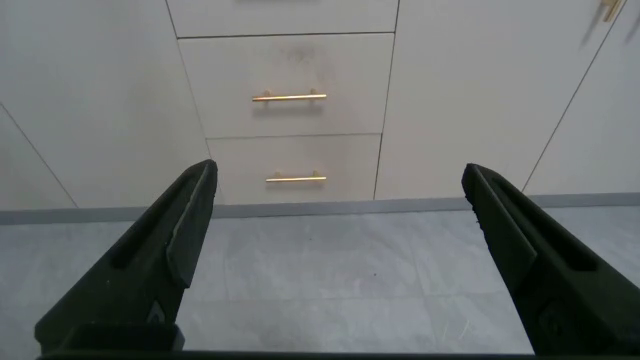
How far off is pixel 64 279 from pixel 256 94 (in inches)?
28.65

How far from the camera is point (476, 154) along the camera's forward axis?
806mm

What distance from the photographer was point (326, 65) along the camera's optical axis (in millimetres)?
625

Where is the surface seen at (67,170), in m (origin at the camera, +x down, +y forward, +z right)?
(-0.024, 0.804, -0.630)

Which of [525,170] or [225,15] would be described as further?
[525,170]

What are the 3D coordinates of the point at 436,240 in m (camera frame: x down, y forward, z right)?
(0.165, 0.876, 0.322)

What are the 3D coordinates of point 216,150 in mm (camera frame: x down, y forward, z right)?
(-70, 762, -240)

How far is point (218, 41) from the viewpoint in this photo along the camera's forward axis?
0.584 meters

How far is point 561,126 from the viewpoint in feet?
2.483

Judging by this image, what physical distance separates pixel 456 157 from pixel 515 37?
298mm

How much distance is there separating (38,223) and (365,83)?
3.587 ft

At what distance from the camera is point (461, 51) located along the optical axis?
61.7cm

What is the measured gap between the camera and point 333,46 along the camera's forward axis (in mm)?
600

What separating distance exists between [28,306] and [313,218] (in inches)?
29.62

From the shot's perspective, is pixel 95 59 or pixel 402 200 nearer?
pixel 95 59

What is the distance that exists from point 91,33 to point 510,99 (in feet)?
2.746

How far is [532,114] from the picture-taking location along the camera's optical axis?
0.727m

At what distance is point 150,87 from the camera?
0.645 meters

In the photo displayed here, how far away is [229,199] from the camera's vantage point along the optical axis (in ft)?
2.901

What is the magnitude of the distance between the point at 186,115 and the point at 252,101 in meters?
0.149
